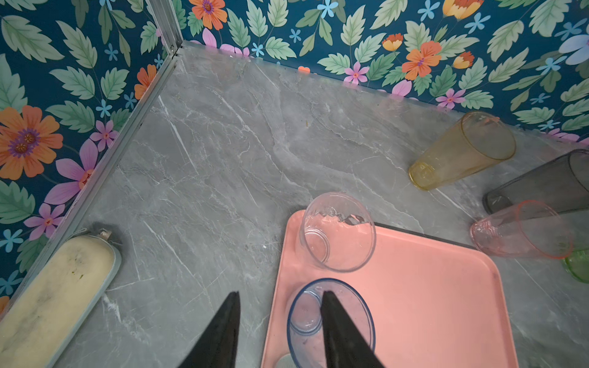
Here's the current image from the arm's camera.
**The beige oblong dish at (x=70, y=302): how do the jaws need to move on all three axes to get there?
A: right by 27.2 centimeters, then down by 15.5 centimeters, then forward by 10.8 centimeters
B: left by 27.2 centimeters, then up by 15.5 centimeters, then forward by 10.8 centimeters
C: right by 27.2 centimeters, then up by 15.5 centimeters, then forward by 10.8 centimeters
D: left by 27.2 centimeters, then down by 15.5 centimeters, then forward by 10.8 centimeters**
D

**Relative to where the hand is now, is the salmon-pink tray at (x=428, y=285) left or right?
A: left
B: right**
B

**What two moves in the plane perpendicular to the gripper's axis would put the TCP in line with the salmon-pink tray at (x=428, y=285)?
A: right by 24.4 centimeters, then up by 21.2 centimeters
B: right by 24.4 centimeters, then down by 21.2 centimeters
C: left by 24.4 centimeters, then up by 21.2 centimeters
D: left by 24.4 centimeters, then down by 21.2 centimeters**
B

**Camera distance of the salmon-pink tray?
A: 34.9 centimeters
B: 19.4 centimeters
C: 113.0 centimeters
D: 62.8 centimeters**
A

